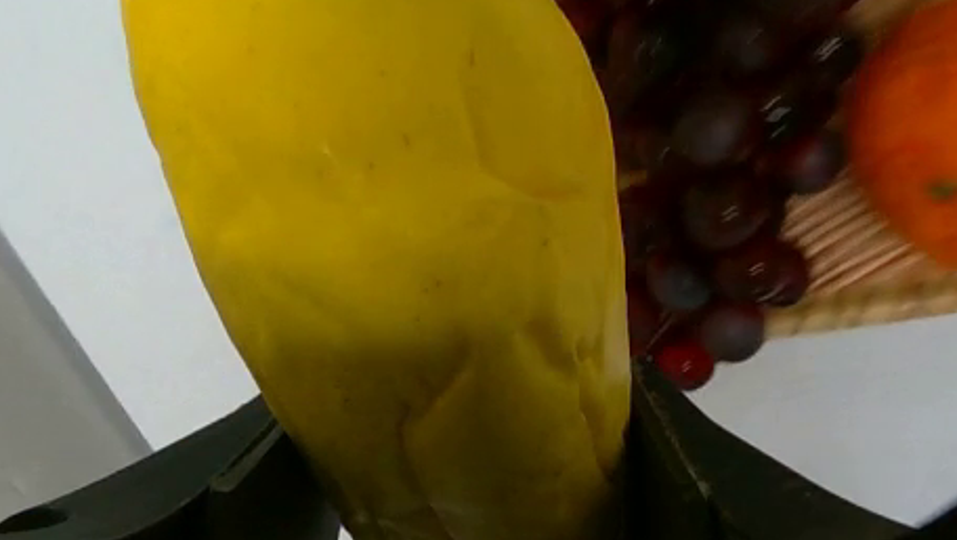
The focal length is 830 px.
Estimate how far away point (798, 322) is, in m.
0.25
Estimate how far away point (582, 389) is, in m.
0.10
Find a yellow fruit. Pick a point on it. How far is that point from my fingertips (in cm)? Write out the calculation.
Where the fingertips would meet: at (483, 372), depth: about 14.9 cm
Yellow fruit: at (403, 230), depth: about 8.1 cm
Forward = object depth - fingertip depth = 8.1 - 14.9 = -6.8 cm
Right of the fingertips: about -0.5 cm
Down from the fingertips: about -2.2 cm
Distance = sqrt(forward^2 + right^2 + down^2) = sqrt((-6.8)^2 + (-0.5)^2 + (-2.2)^2) = 7.2 cm
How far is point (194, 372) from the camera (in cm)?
36.9
